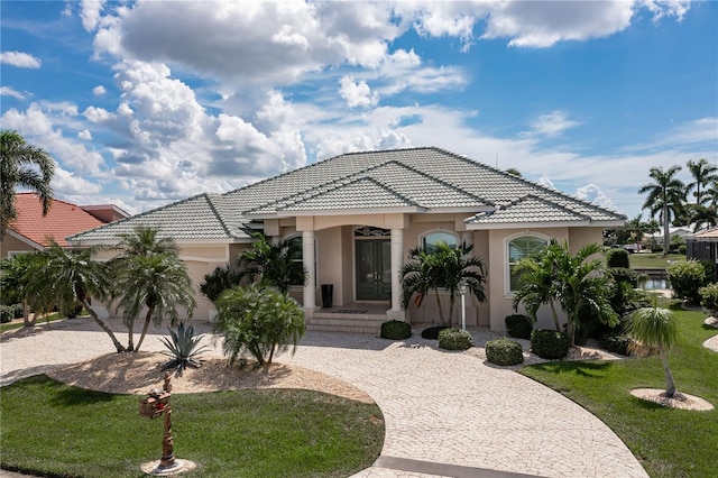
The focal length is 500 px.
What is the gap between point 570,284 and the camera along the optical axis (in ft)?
42.5

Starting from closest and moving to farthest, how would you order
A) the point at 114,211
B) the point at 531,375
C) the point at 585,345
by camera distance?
1. the point at 531,375
2. the point at 585,345
3. the point at 114,211

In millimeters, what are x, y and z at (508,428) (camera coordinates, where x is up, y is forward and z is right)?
(-3221, 8516, 2552)

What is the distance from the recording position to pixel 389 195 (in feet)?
57.3

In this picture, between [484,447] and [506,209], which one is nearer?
[484,447]

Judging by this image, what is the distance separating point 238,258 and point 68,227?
1807cm

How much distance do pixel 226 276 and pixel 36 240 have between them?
14.5 m

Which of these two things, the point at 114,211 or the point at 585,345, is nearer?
the point at 585,345

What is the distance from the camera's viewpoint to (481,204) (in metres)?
16.7

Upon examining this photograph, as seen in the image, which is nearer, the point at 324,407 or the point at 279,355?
the point at 324,407

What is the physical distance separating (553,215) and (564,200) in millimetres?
2554

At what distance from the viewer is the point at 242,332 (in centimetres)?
1133

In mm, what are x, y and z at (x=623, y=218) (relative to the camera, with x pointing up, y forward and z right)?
(650, 15656, 8278)

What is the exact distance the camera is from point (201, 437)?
8227mm

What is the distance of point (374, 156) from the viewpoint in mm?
25828

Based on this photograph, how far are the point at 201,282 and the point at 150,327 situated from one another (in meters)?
2.48

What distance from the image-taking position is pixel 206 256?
1988 cm

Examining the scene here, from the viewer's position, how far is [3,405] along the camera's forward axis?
10328mm

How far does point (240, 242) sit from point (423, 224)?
711 centimetres

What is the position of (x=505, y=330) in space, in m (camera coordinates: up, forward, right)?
(-2.96, 16.20, 4.75)

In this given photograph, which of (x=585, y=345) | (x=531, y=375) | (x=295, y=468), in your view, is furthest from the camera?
(x=585, y=345)

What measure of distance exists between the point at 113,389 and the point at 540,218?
12.5 metres

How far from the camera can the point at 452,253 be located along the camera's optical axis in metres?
15.6
